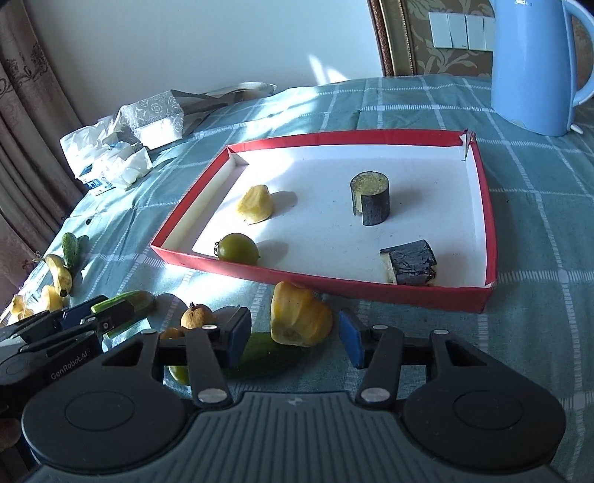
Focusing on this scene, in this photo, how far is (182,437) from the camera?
1.63 inches

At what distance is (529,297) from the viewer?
0.501 feet

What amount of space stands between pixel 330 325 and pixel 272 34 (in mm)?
747

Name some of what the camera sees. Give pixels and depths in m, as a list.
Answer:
- red tray (479, 238): 0.193 m
- yellow fruit (299, 320): 0.167 m

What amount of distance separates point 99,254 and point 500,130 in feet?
2.078

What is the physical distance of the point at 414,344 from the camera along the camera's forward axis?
0.083m

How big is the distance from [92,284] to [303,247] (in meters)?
0.312

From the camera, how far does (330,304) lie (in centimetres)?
20.8

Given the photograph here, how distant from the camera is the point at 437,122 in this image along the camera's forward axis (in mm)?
327

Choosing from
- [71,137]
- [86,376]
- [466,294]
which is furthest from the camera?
[71,137]

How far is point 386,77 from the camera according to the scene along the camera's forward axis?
497 millimetres

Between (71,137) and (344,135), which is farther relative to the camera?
(71,137)

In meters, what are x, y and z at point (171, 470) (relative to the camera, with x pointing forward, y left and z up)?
(0.033, 0.021, -0.039)

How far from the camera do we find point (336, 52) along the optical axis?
0.595 metres

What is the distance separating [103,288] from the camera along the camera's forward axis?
12.08 inches

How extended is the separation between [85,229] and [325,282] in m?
0.523

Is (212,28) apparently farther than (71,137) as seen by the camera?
Yes

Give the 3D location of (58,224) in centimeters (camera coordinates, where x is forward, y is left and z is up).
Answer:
(83.2, 96.9, 9.2)
